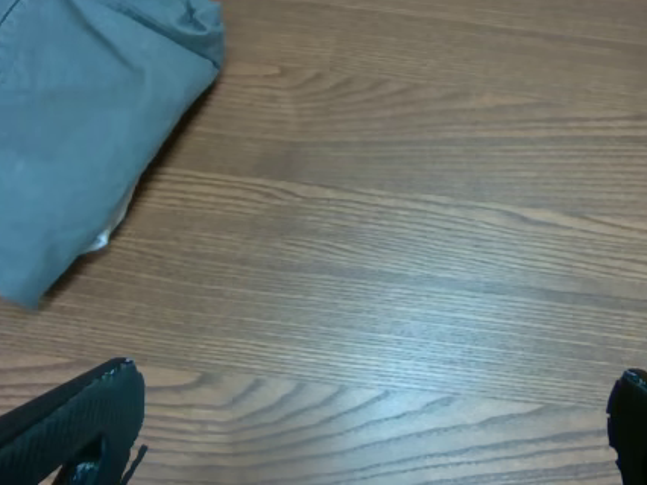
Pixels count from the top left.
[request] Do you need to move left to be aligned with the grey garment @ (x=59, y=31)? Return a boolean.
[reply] true
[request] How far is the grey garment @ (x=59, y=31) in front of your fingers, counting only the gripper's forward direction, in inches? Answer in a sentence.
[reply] In the gripper's forward direction, the gap from the tips to the grey garment @ (x=59, y=31) measures 12.5in.
